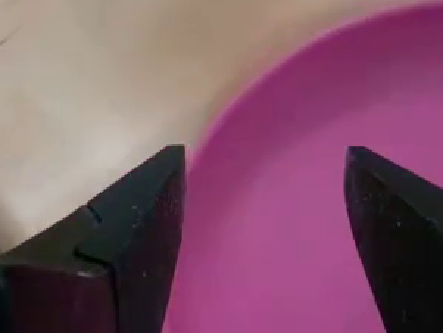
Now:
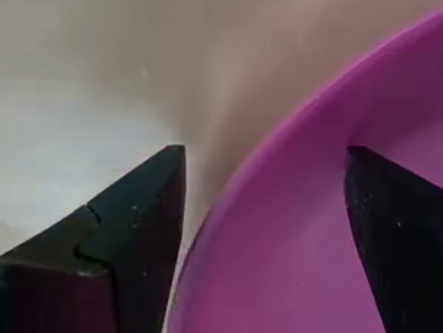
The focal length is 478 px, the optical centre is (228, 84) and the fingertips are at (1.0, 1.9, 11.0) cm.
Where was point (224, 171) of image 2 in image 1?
[201, 130]
